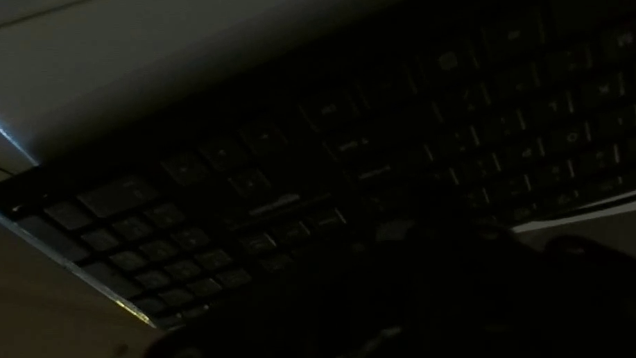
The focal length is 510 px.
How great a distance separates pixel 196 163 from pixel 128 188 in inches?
1.36

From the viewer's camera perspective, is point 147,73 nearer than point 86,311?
Yes

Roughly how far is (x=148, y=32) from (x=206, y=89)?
30mm

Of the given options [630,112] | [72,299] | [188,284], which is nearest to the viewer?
[630,112]

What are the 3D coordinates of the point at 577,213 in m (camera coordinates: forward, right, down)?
(0.267, 0.138, 0.018)

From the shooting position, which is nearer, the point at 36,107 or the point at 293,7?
the point at 293,7

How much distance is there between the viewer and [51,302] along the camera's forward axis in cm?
143.4

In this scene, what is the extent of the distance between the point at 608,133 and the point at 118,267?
23.9cm

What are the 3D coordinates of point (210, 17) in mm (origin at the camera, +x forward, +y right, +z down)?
(182, -39, -58)

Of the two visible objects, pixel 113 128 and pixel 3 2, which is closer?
pixel 3 2

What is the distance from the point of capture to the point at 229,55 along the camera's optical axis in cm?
19.4

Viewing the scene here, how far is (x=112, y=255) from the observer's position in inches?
10.13

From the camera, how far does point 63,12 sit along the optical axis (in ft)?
0.589

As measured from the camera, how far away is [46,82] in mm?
202

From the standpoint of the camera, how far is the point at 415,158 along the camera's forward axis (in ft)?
0.704

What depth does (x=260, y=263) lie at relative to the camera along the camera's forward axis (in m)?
0.267

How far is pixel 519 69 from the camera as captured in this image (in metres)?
0.184

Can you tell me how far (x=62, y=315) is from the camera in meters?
1.439

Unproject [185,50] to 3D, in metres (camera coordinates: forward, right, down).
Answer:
(0.192, -0.050, -0.049)

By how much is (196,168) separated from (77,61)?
0.201 ft

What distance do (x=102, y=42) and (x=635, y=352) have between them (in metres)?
0.187

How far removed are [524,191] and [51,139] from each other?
0.694 feet

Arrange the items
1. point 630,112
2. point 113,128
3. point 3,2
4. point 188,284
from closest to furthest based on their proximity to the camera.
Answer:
point 3,2
point 630,112
point 113,128
point 188,284
